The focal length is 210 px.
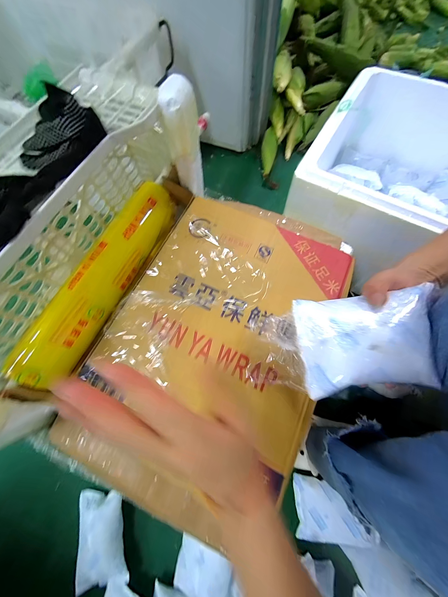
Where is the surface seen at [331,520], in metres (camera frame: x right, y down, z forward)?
(0.221, 0.458, 0.439)

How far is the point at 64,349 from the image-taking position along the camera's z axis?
34.6cm

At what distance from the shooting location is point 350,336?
23.5 cm

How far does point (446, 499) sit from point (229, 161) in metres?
1.020

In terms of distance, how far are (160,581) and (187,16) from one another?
4.431 feet

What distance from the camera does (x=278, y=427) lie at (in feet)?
0.865

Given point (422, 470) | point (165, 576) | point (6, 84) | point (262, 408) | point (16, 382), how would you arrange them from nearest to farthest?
point (422, 470) < point (262, 408) < point (16, 382) < point (165, 576) < point (6, 84)

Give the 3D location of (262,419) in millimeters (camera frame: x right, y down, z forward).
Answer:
(49, 152, 268)

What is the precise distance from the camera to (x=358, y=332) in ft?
0.765

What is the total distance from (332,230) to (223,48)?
2.089ft

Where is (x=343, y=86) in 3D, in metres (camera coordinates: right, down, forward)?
(0.482, -0.856, 0.861)

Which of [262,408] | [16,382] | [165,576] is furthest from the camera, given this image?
[165,576]

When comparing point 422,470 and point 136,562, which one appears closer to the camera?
point 422,470

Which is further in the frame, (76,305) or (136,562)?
(136,562)

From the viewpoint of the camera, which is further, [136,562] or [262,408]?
[136,562]

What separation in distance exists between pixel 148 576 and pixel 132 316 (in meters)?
0.553

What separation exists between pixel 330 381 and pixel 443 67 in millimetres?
1673

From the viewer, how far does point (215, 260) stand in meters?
0.377

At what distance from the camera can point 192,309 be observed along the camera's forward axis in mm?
345

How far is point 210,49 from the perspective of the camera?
0.628 metres

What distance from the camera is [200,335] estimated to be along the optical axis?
0.335m

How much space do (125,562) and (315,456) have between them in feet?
1.507

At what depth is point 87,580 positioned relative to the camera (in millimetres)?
441
